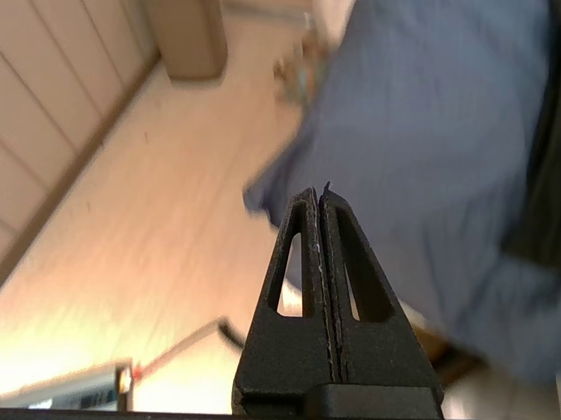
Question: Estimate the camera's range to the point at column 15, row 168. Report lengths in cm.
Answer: Maybe 92.0 centimetres.

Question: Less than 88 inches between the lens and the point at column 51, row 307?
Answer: Yep

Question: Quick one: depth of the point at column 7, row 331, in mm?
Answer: Depth: 907 millimetres.

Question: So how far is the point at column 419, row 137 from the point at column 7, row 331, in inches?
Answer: Estimated: 41.0 inches.

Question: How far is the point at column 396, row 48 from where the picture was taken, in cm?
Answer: 32.0 centimetres from the camera.

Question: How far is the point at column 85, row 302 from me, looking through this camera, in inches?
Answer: Maybe 36.2 inches.

